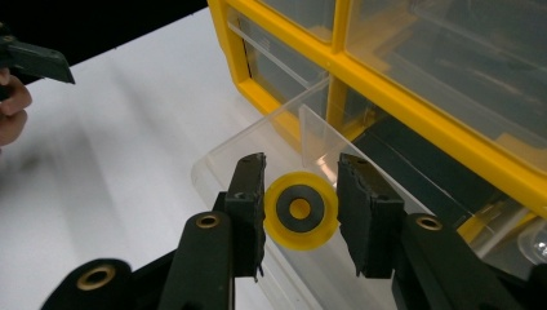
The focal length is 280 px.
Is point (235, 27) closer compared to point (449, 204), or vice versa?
point (449, 204)

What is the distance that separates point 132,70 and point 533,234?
416mm

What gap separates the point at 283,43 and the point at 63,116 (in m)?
0.293

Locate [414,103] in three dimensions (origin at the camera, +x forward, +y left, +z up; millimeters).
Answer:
(139, -70, 25)

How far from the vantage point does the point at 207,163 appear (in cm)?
15.1

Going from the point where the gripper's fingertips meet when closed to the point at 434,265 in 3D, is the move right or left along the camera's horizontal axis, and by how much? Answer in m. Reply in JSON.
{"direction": "right", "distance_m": 0.021}

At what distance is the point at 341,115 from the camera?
217mm

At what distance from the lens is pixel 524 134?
0.106 meters

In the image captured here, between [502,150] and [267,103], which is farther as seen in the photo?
[267,103]

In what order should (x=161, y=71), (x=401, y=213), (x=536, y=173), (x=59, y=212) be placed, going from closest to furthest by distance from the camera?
(x=401, y=213) → (x=536, y=173) → (x=59, y=212) → (x=161, y=71)

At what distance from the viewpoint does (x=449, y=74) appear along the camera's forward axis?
119 millimetres

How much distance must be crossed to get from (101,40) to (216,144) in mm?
310

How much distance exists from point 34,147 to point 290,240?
1.167 feet

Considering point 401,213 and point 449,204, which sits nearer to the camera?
point 401,213

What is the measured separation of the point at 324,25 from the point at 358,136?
0.366 feet

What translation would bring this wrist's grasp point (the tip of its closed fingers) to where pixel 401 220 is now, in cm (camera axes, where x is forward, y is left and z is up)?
(-4.4, -2.3, -1.0)

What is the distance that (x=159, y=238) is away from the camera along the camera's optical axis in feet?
0.781

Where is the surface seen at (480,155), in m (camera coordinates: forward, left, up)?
(0.120, -0.089, 0.000)

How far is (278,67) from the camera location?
0.234 m

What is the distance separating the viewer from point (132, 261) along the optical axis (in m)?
0.229

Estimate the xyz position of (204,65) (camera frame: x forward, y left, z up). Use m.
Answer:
(0.362, 0.088, 0.116)

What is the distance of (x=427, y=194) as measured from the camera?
212 mm

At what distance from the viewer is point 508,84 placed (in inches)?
4.04

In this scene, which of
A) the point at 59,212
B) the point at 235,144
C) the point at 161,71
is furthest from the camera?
the point at 161,71

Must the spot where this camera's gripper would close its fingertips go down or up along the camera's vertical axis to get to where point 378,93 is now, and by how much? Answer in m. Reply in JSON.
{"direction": "up", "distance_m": 0.039}

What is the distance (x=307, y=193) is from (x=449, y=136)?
8.2 centimetres

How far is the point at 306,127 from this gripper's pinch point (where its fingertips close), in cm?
7.7
